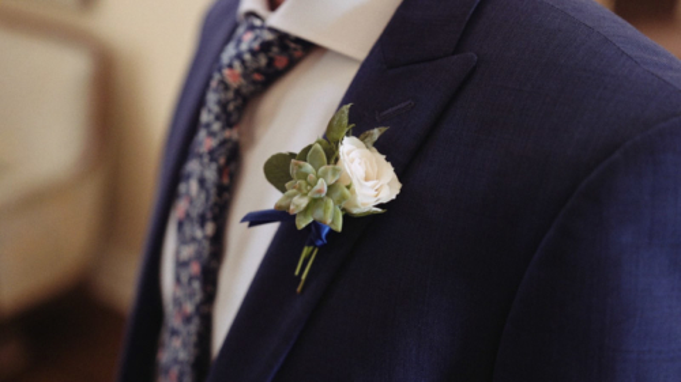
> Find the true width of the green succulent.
Side to side, the width of the green succulent is about 1.7 inches.
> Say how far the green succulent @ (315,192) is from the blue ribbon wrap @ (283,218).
The green succulent @ (315,192) and the blue ribbon wrap @ (283,218) are 1.8 inches apart.
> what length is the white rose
In the real world, the longest dimension of the white rose is about 1.8 inches.
